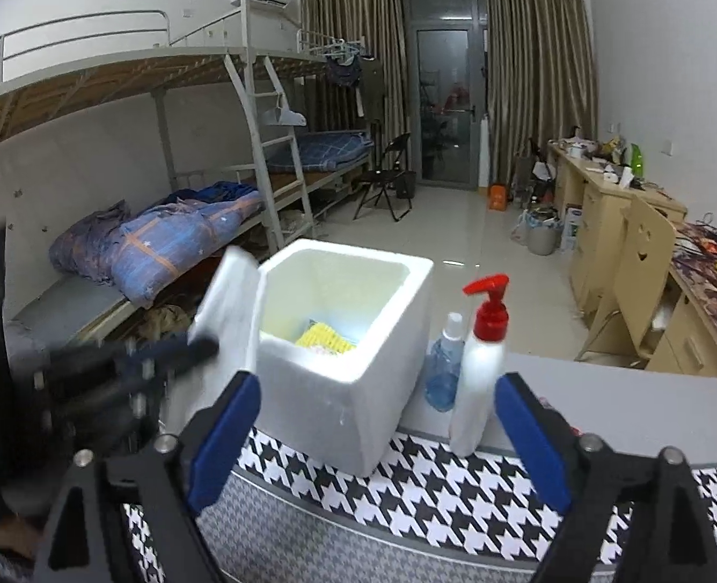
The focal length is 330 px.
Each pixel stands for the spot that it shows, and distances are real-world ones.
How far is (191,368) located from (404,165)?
12.062ft

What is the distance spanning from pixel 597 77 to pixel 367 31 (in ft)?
8.36

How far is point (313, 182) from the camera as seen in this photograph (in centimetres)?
260.4

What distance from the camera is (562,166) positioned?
7.027 ft

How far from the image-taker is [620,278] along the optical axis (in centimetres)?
94.4

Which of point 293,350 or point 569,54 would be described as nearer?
point 293,350

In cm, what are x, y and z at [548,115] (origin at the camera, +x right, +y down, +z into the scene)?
(195.5, -183.6, 265.1)

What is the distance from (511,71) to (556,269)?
7.222 feet

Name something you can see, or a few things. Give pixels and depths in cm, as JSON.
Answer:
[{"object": "houndstooth cloth", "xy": [430, 500], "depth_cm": 26.8}, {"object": "blue spray bottle", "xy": [444, 371], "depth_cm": 33.9}, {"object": "box", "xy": [371, 403], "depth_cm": 24.3}]

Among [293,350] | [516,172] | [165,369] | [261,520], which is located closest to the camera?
[165,369]

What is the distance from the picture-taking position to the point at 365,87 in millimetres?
2867

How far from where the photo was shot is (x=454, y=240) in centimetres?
248.1

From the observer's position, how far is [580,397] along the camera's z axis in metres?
0.34

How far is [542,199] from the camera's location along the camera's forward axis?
2.47 m

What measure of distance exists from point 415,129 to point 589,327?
2964 mm

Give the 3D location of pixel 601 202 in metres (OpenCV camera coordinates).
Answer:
(1.183, -0.435, 1.241)

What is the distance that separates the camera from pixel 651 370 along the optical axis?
2.166ft

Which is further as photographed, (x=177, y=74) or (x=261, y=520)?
(x=177, y=74)
